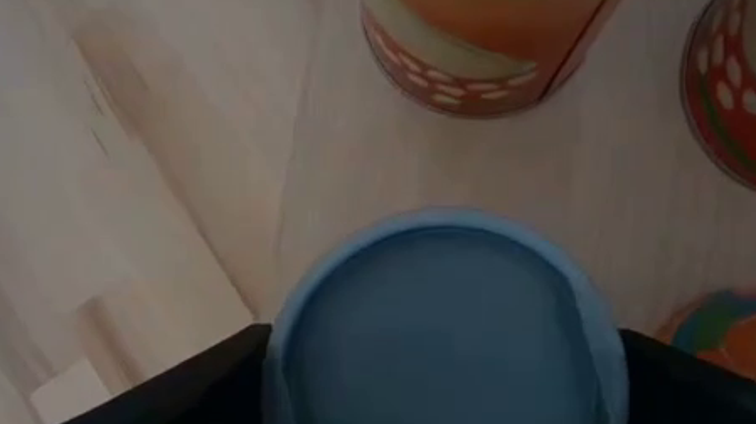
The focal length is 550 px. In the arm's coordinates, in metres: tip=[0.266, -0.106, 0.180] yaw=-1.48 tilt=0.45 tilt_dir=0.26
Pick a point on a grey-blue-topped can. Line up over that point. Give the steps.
Grey-blue-topped can: at (441, 382)
Spot straight below the gripper: (454, 357)
Gap right in the image ≈ -0.002 m
Gap up in the image ≈ -0.004 m
Image right, in the arm's axes = (cos(yaw), sin(yaw)) = (cos(-1.48), sin(-1.48)) = (0.091, -0.996)
Image up, in the arm's axes = (-sin(yaw), cos(yaw)) = (0.996, 0.091)
Move = gap right · image right + gap up · image up = -0.002 · (0.091, -0.996) + (-0.004) · (0.996, 0.091) = (-0.004, 0.002) m
Target = tip + move = (0.266, -0.106) + (-0.004, 0.002) = (0.262, -0.104) m
Length of the move = √((-0.004)² + 0.002²) = 0.004 m
Already lined up (within 0.02 m)? 0.004 < 0.02, so yes
